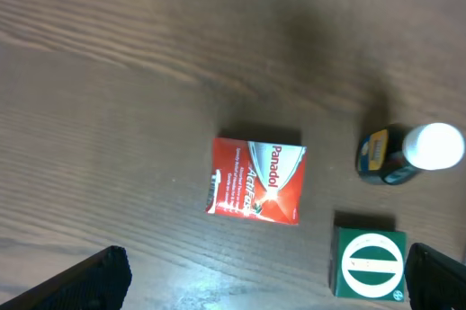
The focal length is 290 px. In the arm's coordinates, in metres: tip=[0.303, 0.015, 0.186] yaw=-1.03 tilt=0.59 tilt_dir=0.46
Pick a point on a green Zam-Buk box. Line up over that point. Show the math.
Green Zam-Buk box: at (369, 251)
Spot straight below the gripper: (248, 219)
Error right in the picture ≈ 0.111 m
Error up in the picture ≈ -0.028 m
Picture right, in the arm's axes = (cos(yaw), sin(yaw)) = (cos(-1.03), sin(-1.03)) = (0.515, -0.857)
Picture up, in the arm's axes = (-sin(yaw), cos(yaw)) = (0.857, 0.515)
Move = error right * picture right + error up * picture up = 0.111 * (0.515, -0.857) + (-0.028) * (0.857, 0.515) = (0.033, -0.110) m
New position = tip + move = (0.303, 0.015) + (0.033, -0.110) = (0.336, -0.095) m
Length of the move = sqrt(0.033^2 + (-0.110)^2) = 0.115 m
Lined up before moving (within 0.02 m)? 0.115 >= 0.02, so no
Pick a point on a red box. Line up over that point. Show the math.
Red box: at (255, 191)
Spot straight below the gripper: (248, 219)
Error right in the picture ≈ 0.006 m
Error up in the picture ≈ 0.024 m
Picture right, in the arm's axes = (cos(yaw), sin(yaw)) = (cos(-1.03), sin(-1.03)) = (0.515, -0.857)
Picture up, in the arm's axes = (-sin(yaw), cos(yaw)) = (0.857, 0.515)
Move = error right * picture right + error up * picture up = 0.006 * (0.515, -0.857) + 0.024 * (0.857, 0.515) = (0.024, 0.007) m
New position = tip + move = (0.303, 0.015) + (0.024, 0.007) = (0.327, 0.022) m
Length of the move = sqrt(0.024^2 + 0.007^2) = 0.025 m
Lined up before moving (within 0.02 m)? 0.025 >= 0.02, so no
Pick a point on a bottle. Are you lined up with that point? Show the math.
Bottle: at (400, 151)
Spot straight below the gripper: (248, 219)
Error right in the picture ≈ 0.110 m
Error up in the picture ≈ 0.054 m
Picture right, in the arm's axes = (cos(yaw), sin(yaw)) = (cos(-1.03), sin(-1.03)) = (0.515, -0.857)
Picture up, in the arm's axes = (-sin(yaw), cos(yaw)) = (0.857, 0.515)
Move = error right * picture right + error up * picture up = 0.110 * (0.515, -0.857) + 0.054 * (0.857, 0.515) = (0.103, -0.066) m
New position = tip + move = (0.303, 0.015) + (0.103, -0.066) = (0.406, -0.051) m
Length of the move = sqrt(0.103^2 + (-0.066)^2) = 0.122 m
Lined up (within 0.02 m)? 0.122 >= 0.02, so no
